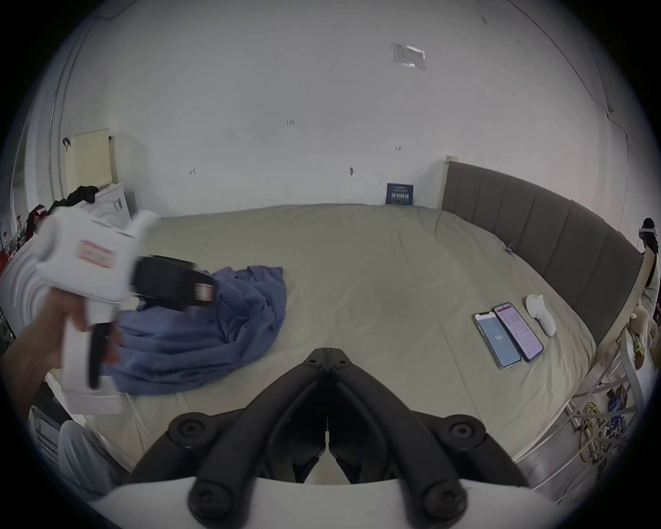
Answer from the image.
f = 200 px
Question: I need to know: is the point at column 262, row 258 nearer the camera than the point at column 422, row 118 is? True or false?
Answer: true

Question: I need to know: is the point at column 288, row 115 nearer the camera than the point at column 445, row 378 is? True or false?
Answer: false

Question: I need to know: is the point at column 425, row 139 nearer the camera than the point at column 488, row 290 is? True or false?
Answer: false

Question: Camera distance of the point at column 348, row 103?
Answer: It's roughly 82 centimetres from the lens.

Question: Distance of the point at column 262, row 258 relative to the point at column 422, row 118?
Answer: ~117 centimetres

Question: What's the spatial distance between the point at column 288, row 115 and the point at column 445, row 378?
Answer: ~122 centimetres

